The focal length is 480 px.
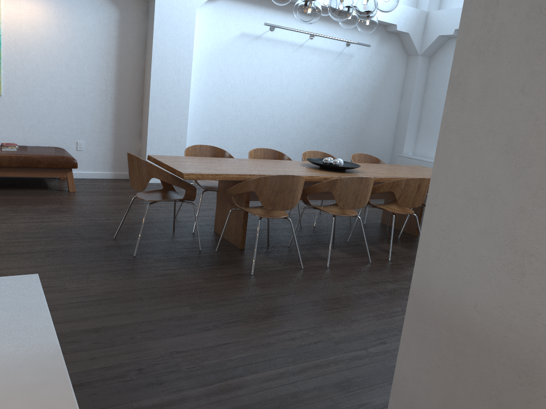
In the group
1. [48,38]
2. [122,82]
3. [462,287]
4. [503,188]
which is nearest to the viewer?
[503,188]

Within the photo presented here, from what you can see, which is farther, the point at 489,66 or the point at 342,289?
the point at 342,289

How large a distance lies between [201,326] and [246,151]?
17.9 ft

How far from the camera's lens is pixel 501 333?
1540 millimetres

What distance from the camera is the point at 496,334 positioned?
1.55 meters

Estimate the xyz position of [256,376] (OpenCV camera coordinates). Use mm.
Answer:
(-86, 897, 2501)

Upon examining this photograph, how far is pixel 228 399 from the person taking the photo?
2.29m

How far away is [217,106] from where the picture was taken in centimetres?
771

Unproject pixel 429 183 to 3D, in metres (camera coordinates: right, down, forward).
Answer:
(1.56, -0.21, 4.82)

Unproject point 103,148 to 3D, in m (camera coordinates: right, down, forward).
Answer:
(-2.45, -0.81, 6.95)

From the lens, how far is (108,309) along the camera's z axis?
3.05 metres

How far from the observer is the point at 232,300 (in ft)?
11.1

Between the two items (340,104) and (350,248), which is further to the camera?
(340,104)

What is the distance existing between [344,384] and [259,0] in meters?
6.63

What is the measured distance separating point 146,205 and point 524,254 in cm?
490

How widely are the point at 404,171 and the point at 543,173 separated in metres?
4.41

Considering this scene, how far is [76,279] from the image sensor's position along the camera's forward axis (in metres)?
3.43

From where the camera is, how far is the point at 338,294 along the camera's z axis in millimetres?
3713

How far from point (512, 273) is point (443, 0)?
9.03m

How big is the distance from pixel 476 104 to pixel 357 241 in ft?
12.3

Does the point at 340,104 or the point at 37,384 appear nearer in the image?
the point at 37,384

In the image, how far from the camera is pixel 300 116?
8571mm

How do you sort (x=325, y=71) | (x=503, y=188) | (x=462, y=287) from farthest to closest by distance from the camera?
1. (x=325, y=71)
2. (x=462, y=287)
3. (x=503, y=188)
